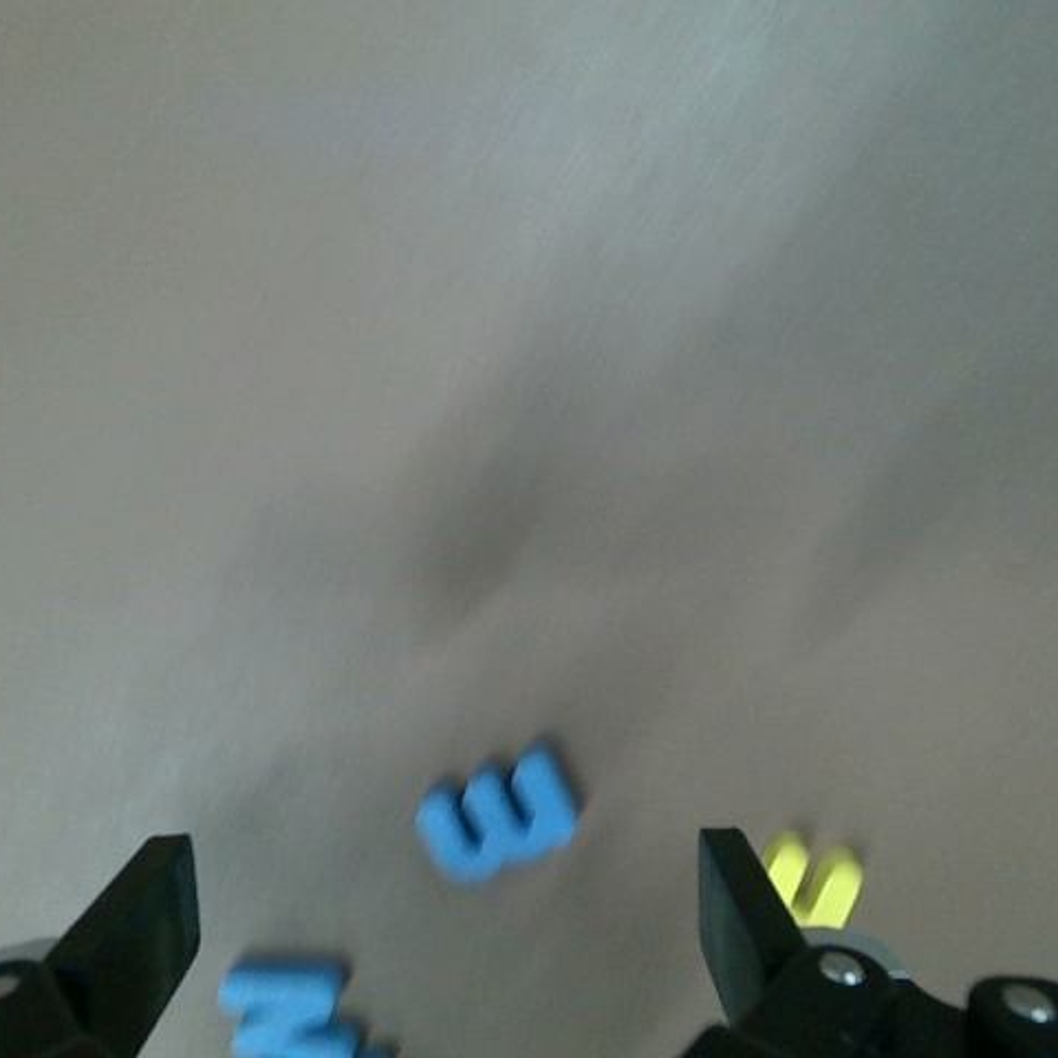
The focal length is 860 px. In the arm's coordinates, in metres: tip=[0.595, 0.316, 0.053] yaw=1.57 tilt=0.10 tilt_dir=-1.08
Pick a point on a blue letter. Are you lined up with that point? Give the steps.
Blue letter: pixel (494, 814)
Spot straight below the gripper: (479, 729)
Offset right in the picture ≈ 0.004 m
Offset up in the picture ≈ -0.019 m
Picture right, in the arm's axes = (cos(yaw), sin(yaw)) = (cos(1.57), sin(1.57)) = (0.001, 1.000)
Picture up, in the arm's axes = (-sin(yaw), cos(yaw)) = (-1.000, 0.001)
Move = offset right * picture right + offset up * picture up = 0.004 * (0.001, 1.000) + (-0.019) * (-1.000, 0.001) = (0.019, 0.004) m
New position = tip + move = (0.595, 0.316) + (0.019, 0.004) = (0.614, 0.320) m
Length of the move = sqrt(0.019^2 + 0.004^2) = 0.019 m
Lined up (within 0.02 m)? 0.019 < 0.02, so yes
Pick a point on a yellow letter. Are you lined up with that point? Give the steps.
Yellow letter: pixel (832, 891)
Spot straight below the gripper: (479, 729)
Offset right in the picture ≈ 0.089 m
Offset up in the picture ≈ -0.039 m
Picture right, in the arm's axes = (cos(yaw), sin(yaw)) = (cos(1.57), sin(1.57)) = (0.001, 1.000)
Picture up, in the arm's axes = (-sin(yaw), cos(yaw)) = (-1.000, 0.001)
Move = offset right * picture right + offset up * picture up = 0.089 * (0.001, 1.000) + (-0.039) * (-1.000, 0.001) = (0.039, 0.089) m
New position = tip + move = (0.595, 0.316) + (0.039, 0.089) = (0.634, 0.405) m
Length of the move = sqrt(0.039^2 + 0.089^2) = 0.097 m
Lined up (within 0.02 m)? 0.097 >= 0.02, so no
